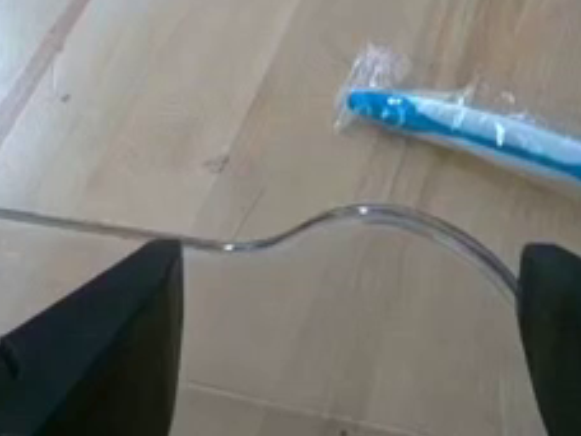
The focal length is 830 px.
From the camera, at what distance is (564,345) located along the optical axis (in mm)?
94

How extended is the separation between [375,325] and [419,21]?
10.8 centimetres

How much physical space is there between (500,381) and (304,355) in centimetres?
5.3

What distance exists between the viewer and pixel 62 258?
0.267 meters

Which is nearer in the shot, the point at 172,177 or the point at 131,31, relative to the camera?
the point at 172,177

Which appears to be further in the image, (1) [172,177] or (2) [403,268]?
(1) [172,177]

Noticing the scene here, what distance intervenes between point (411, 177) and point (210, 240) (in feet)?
0.212

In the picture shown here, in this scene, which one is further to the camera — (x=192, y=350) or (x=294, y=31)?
(x=294, y=31)

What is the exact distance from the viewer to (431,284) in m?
0.231

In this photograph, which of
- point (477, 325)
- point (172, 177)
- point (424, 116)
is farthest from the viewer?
point (172, 177)

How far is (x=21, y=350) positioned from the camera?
0.249 ft

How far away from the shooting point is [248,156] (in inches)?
10.52

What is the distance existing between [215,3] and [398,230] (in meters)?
0.121

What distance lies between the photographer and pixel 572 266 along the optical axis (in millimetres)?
99

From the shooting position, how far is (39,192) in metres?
0.282

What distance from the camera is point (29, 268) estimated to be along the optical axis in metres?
0.268

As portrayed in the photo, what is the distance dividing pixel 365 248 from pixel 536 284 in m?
0.139

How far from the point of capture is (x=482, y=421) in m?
0.211

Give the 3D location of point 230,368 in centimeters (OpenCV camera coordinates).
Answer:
(-1.7, 4.2, 23.5)

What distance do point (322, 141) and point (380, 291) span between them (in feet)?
0.181

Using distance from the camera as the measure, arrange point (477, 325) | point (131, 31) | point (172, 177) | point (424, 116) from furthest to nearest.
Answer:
point (131, 31) > point (172, 177) > point (424, 116) > point (477, 325)

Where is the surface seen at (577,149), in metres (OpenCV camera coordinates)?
(0.077, -0.019, 0.221)

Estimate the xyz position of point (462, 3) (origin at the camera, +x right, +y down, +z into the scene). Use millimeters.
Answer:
(58, -72, 274)
